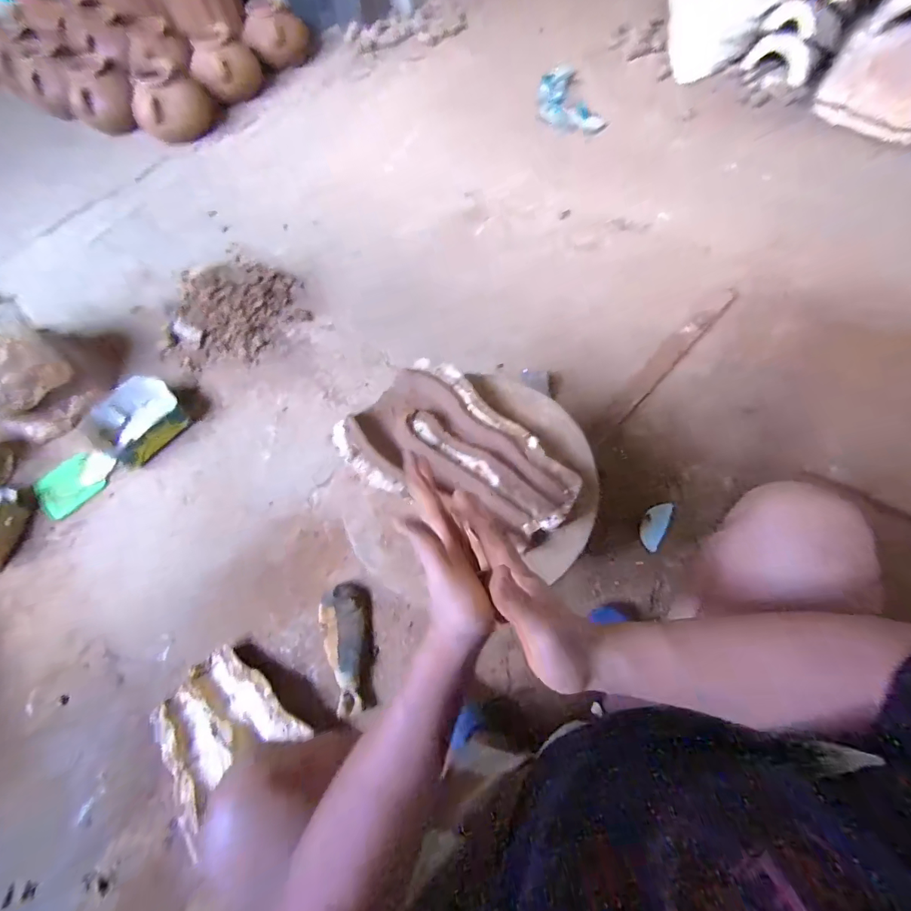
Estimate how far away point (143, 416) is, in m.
1.042
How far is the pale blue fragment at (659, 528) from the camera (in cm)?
93.0
